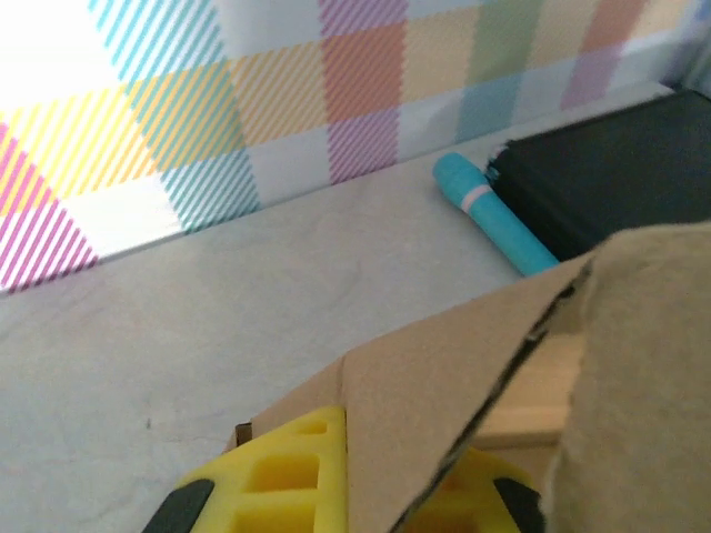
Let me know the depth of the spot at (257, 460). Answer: 6.9cm.
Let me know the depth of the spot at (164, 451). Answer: 32.8cm.
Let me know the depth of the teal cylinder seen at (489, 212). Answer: 43.9cm.
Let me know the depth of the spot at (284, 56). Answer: 38.6cm.
